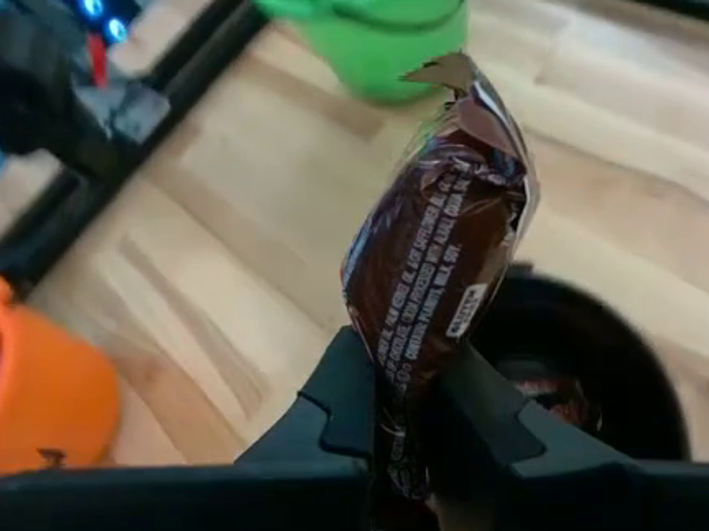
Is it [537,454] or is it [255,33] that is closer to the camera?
[537,454]

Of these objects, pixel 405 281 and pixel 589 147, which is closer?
pixel 405 281

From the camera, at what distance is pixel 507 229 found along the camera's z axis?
7.5cm

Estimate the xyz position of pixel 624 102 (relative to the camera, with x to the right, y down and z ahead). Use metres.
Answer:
(0.197, -0.119, 0.385)

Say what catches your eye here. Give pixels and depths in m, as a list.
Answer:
- black cup [581, 372]: 0.265 m
- dark brown candy bar [440, 258]: 0.077 m

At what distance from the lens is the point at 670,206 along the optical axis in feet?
1.133

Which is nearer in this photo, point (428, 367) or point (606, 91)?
point (428, 367)

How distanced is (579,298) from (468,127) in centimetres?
18.0

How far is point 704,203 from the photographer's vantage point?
0.338 m

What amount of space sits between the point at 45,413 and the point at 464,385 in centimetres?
36.0

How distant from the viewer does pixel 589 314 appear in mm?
235

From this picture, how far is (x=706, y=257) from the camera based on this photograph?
0.326 metres

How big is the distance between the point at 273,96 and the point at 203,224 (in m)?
0.143

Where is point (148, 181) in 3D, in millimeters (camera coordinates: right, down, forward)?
(-204, -83, 534)

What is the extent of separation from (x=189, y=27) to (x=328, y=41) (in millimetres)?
279

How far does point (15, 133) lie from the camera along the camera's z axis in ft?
1.479

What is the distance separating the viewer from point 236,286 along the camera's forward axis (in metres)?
0.446

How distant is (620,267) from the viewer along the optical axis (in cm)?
34.2
